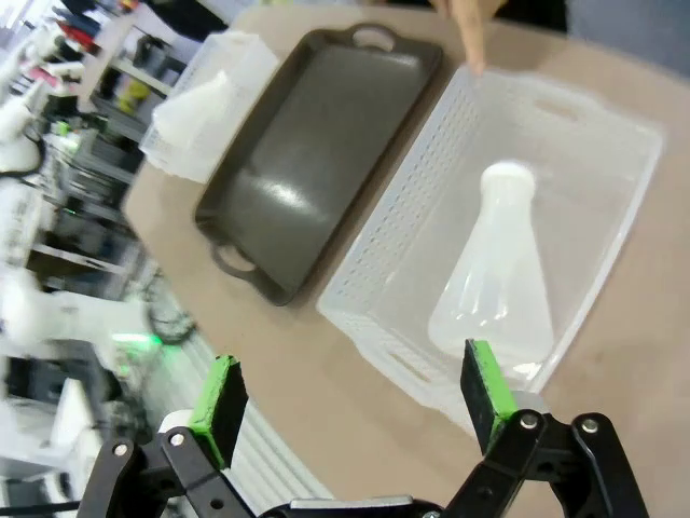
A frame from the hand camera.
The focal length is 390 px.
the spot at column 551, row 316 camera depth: 327 millimetres.
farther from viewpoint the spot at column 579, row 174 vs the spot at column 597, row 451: The spot at column 579, row 174.
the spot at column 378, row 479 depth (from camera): 383 millimetres.
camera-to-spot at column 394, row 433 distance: 387 millimetres.
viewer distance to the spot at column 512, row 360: 281 millimetres.
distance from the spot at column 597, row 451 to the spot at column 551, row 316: 282 millimetres.
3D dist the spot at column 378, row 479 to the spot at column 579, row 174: 381 millimetres.
